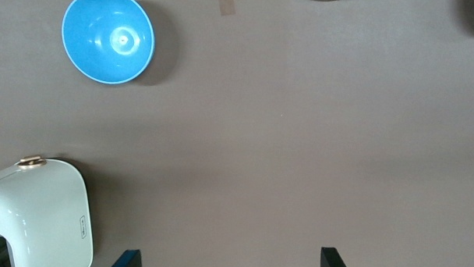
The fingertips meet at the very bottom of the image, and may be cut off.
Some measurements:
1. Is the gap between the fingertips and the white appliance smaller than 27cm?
no
